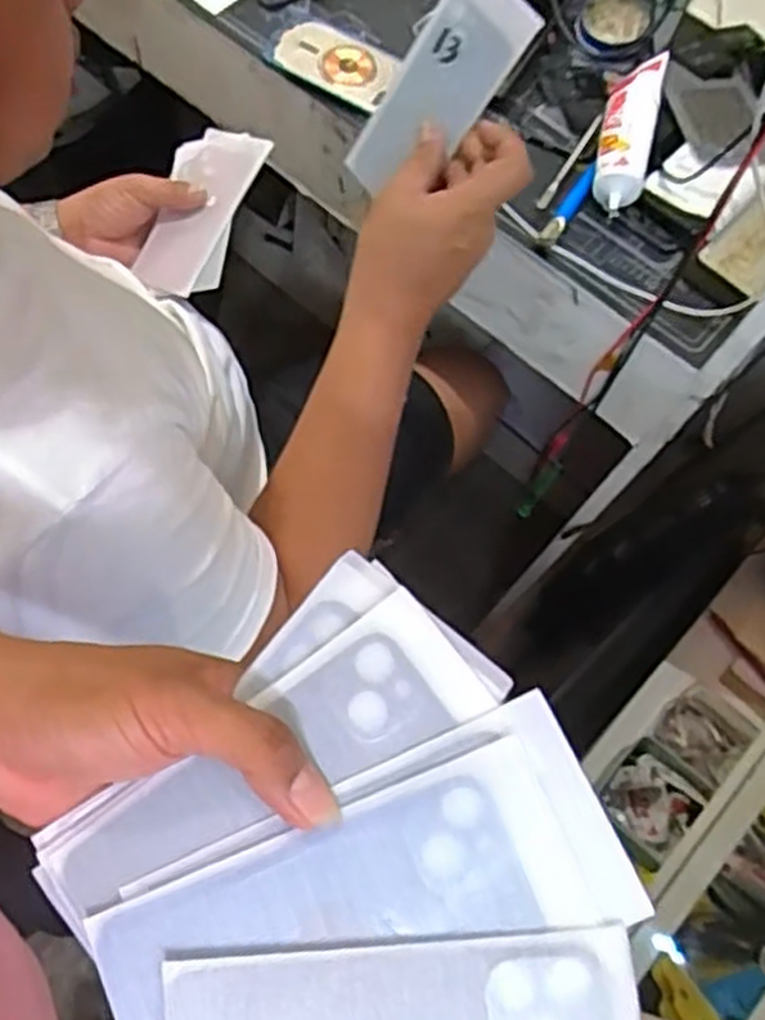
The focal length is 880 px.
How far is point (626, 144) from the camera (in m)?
0.72
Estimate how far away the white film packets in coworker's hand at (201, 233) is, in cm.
80.8
